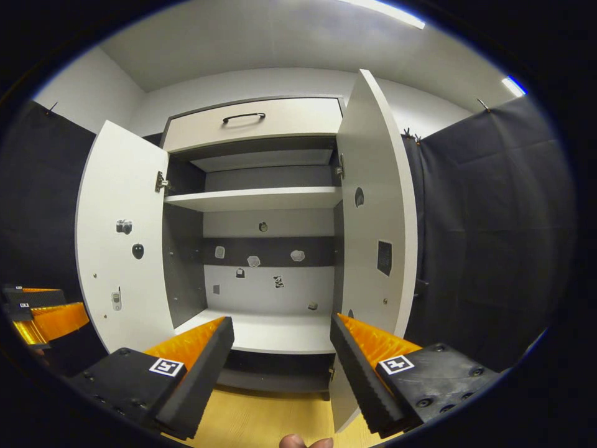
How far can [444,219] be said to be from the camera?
861 millimetres

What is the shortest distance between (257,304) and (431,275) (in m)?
0.914

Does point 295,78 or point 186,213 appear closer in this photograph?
point 186,213

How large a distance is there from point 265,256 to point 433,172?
106.9 centimetres

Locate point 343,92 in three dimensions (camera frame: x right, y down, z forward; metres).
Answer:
(0.440, -1.344, 1.405)

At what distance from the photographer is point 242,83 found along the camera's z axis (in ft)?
4.384

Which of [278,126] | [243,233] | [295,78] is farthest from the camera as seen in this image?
[295,78]

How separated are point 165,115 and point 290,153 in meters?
1.558

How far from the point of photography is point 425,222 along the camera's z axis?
986 mm

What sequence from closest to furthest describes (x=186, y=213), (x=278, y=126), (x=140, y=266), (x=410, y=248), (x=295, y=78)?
(x=410, y=248), (x=140, y=266), (x=278, y=126), (x=186, y=213), (x=295, y=78)

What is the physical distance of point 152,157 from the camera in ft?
1.268

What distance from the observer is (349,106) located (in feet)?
0.989

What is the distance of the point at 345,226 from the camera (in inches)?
17.01

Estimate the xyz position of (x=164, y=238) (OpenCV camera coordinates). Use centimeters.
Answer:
(-37.7, 4.3, 47.1)

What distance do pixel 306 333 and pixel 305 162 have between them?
64.6 centimetres

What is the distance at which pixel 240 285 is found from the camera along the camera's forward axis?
2.404 feet

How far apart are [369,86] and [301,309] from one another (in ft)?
2.634

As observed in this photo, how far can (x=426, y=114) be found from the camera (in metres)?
1.403

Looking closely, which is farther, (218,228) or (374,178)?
(218,228)

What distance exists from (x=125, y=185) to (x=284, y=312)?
729mm

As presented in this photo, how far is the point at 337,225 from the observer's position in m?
0.631

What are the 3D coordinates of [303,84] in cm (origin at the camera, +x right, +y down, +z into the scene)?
(8.6, -143.7, 139.6)

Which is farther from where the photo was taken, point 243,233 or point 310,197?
point 243,233
